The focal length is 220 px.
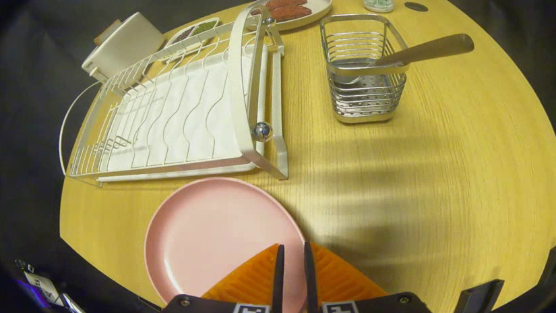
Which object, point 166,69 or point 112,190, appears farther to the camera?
point 166,69

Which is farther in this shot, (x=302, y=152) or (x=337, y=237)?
(x=302, y=152)

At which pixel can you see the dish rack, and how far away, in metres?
(179,110), 0.334 metres

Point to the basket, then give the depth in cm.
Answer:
[362,73], 15.1 cm

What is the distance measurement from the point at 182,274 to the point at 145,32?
67.2 centimetres

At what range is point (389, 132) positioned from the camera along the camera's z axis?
0.709 feet

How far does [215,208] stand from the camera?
0.745 ft

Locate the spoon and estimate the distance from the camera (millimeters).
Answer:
(418, 51), 111 millimeters

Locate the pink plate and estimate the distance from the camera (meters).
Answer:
(212, 238), 0.218 meters

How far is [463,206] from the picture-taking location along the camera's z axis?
153mm

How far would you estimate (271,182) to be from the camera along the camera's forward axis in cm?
23.4

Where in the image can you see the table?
[449, 177]

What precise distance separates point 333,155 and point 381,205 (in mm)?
77

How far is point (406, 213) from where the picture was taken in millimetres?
173

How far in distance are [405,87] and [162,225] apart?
1.183ft

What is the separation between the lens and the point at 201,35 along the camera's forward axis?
297 millimetres

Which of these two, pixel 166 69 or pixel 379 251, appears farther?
pixel 166 69

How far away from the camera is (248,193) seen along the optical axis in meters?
0.214

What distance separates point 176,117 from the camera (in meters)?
0.329

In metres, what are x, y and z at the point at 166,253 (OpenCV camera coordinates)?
(-0.141, 0.136, 0.223)

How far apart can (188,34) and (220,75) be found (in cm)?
29.8

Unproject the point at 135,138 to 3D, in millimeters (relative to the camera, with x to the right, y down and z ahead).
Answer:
(-264, -38, 347)
